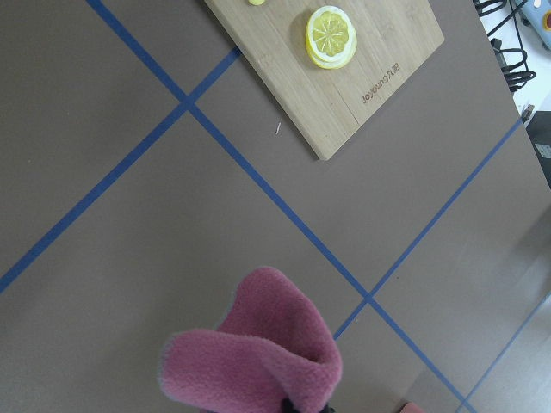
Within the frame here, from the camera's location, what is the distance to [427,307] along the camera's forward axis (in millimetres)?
679

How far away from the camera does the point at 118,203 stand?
418 mm

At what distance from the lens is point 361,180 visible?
0.551m

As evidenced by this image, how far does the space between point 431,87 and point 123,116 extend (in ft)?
1.361

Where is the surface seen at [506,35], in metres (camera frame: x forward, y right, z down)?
(0.700, 0.405, -0.305)

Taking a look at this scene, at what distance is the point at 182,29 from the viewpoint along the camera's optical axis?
40.5 cm

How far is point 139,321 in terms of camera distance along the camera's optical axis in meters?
0.460

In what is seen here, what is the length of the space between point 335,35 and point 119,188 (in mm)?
287

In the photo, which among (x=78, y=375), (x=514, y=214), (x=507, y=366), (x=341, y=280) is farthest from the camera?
(x=507, y=366)

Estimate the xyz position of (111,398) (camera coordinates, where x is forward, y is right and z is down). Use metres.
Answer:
(0.467, -0.192, 0.223)

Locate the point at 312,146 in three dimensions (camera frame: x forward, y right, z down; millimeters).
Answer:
(500, 45, -78)

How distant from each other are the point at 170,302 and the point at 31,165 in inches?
8.17

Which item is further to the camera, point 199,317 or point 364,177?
point 364,177

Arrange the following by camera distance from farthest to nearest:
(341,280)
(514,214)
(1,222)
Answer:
(514,214), (341,280), (1,222)

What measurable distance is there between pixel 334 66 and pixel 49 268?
373 millimetres

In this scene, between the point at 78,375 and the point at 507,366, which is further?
the point at 507,366

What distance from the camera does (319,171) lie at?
518 millimetres

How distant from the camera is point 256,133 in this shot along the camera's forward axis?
1.531 feet

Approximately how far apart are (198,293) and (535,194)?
0.638m

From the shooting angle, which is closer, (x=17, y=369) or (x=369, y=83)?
(x=17, y=369)

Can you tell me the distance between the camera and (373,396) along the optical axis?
0.673m

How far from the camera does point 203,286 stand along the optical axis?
0.484 metres

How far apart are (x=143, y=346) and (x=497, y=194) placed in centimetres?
60.7
